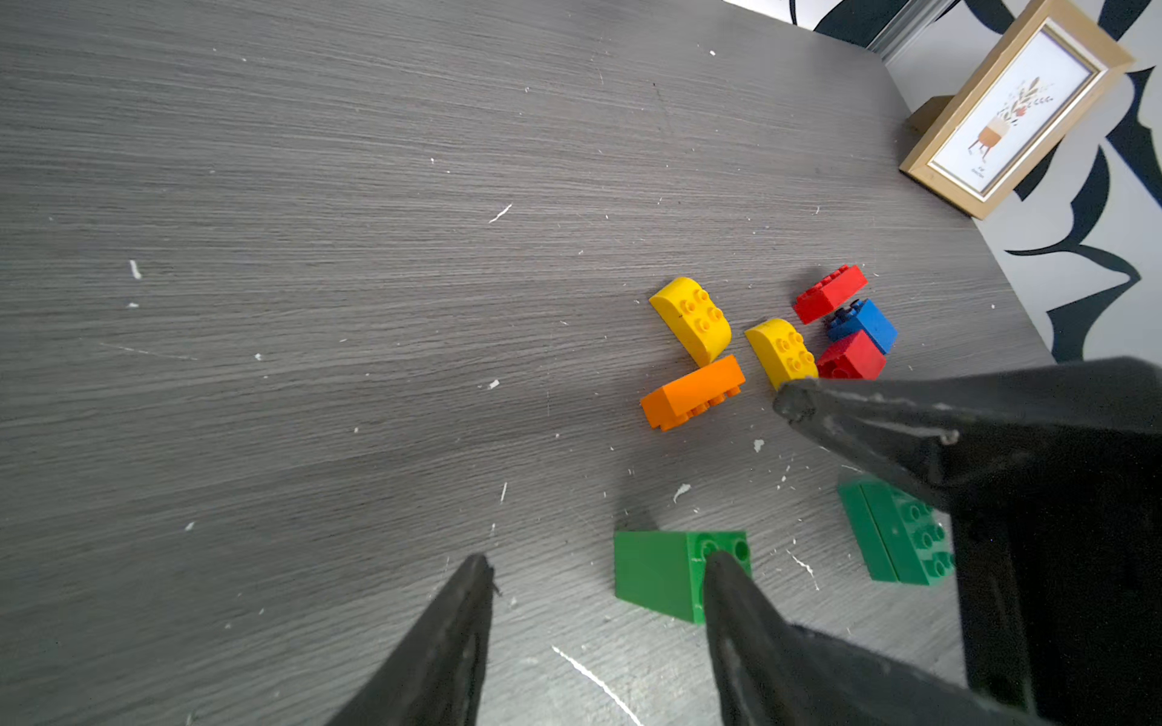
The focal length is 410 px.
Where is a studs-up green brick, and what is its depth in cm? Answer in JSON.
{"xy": [659, 561], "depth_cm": 18.4}
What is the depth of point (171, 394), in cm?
18.3
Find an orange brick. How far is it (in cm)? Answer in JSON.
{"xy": [684, 399], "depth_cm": 24.6}
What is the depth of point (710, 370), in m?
0.260
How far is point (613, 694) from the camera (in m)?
0.205
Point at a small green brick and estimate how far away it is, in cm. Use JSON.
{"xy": [914, 538], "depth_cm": 26.2}
